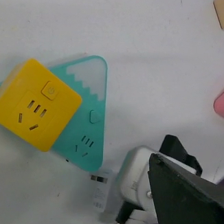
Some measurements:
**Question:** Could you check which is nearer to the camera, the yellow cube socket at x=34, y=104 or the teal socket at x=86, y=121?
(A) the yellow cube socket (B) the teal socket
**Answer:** (A)

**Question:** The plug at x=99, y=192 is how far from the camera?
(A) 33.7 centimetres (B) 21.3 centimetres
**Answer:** (A)

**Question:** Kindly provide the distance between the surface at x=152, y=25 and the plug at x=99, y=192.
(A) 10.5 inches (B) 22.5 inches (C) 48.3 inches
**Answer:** (A)

